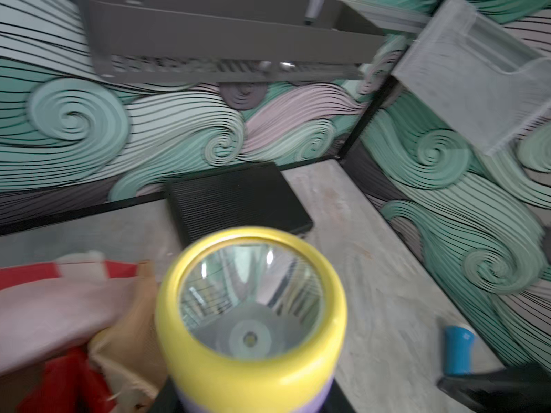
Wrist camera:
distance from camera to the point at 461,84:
52 cm
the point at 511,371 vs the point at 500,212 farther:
the point at 500,212
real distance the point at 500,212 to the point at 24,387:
94 cm
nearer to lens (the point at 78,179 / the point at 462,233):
the point at 78,179
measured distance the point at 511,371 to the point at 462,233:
54 cm
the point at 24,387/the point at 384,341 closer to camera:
the point at 24,387
